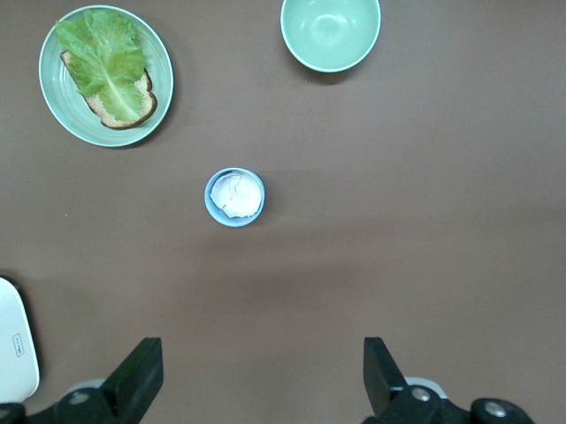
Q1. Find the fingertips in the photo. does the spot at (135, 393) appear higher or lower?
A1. In the photo, the spot at (135, 393) appears lower than the fingertips.

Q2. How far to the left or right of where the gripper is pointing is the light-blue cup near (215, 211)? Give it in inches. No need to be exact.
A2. It comes to 4 inches left.

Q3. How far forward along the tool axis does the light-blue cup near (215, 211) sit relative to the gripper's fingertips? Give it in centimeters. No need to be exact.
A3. Still 34 centimeters.

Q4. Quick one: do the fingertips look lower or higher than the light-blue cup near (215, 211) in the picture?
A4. In the picture, the fingertips appear lower than the light-blue cup near (215, 211).

